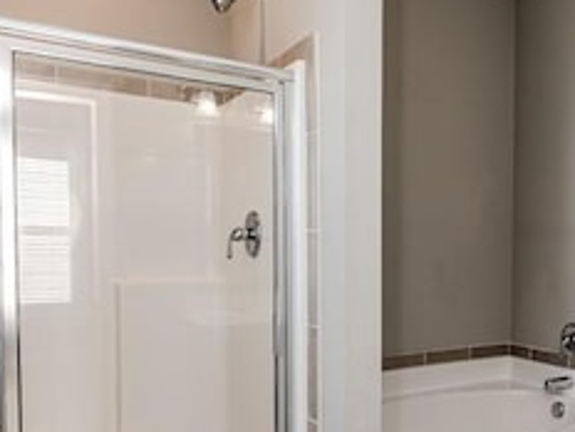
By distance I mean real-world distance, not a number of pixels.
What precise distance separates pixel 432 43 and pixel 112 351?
203cm

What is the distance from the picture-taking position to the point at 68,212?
8.23 feet

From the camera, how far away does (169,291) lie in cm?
269

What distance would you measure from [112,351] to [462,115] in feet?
6.42

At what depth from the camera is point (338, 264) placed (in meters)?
1.89

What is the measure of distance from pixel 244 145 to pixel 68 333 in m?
0.93

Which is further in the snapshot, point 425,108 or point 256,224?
point 425,108

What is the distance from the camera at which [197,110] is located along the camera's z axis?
2.58 m

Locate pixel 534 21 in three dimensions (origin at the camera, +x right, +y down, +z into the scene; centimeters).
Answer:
(132, -105, 330)

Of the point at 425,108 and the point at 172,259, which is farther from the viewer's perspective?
the point at 425,108

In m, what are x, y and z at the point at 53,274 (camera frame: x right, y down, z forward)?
(-0.74, 0.22, 2.51)

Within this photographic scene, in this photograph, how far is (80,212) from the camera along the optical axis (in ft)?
8.35

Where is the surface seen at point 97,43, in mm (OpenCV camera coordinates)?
(-473, -464, 2068)

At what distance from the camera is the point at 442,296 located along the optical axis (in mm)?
3211

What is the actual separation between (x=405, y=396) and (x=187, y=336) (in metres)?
1.11

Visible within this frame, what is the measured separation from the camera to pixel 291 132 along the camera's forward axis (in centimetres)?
219

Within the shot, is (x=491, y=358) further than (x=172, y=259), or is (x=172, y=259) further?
(x=491, y=358)

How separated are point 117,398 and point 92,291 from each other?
41 centimetres

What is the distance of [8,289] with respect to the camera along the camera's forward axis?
6.81 ft

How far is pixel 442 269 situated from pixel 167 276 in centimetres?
133

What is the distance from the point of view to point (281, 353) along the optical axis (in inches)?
86.3
